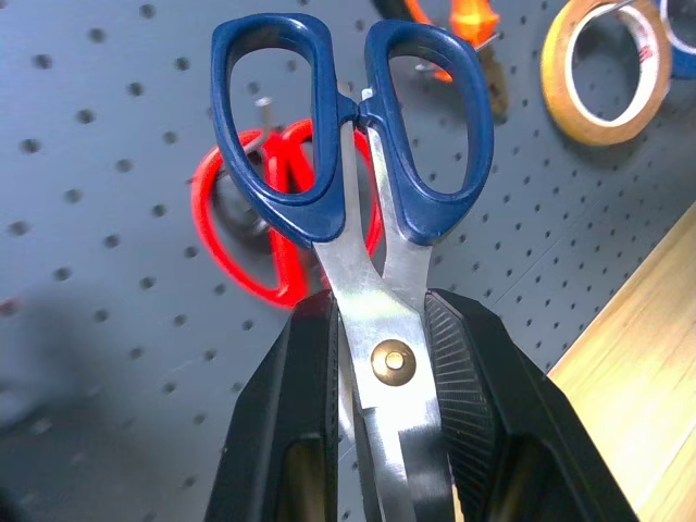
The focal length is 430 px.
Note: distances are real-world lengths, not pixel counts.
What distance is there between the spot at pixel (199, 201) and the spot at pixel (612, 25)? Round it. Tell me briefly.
Best guess: 32 cm.
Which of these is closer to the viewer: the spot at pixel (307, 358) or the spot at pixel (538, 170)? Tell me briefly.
The spot at pixel (307, 358) is nearer the lens.
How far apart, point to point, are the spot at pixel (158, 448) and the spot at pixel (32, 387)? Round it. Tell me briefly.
Estimated: 6 cm.
